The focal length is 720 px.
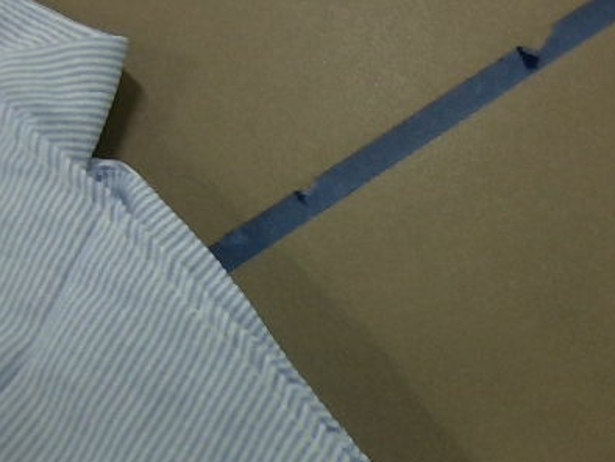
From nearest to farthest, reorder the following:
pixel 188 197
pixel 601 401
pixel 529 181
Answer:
1. pixel 601 401
2. pixel 529 181
3. pixel 188 197

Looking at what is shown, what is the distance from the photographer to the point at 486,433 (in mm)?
157

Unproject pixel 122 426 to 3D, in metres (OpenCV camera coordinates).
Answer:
(-0.042, 0.045, 0.167)

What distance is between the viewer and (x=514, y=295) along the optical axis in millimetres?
168

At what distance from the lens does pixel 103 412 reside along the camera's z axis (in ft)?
0.553

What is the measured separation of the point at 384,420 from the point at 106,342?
0.225 ft

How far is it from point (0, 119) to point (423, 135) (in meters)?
0.116

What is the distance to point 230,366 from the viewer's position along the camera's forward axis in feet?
0.547

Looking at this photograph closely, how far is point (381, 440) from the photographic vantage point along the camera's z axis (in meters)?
0.162

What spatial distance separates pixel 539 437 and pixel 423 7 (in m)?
0.124

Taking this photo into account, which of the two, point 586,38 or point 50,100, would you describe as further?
point 50,100

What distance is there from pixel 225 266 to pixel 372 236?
0.039 meters

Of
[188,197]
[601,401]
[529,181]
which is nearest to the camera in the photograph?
[601,401]

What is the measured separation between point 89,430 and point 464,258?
0.097 meters

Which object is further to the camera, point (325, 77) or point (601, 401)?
point (325, 77)

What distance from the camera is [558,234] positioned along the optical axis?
171 mm

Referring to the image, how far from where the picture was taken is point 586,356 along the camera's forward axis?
0.159 m

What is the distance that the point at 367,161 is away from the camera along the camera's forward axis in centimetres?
19.0

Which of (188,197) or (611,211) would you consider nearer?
(611,211)

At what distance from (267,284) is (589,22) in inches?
4.41

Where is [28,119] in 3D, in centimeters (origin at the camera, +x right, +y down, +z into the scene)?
(-7.7, -3.0, 21.0)

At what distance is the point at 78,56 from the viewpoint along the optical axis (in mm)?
222

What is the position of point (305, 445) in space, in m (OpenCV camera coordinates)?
(-0.001, 0.046, 0.154)
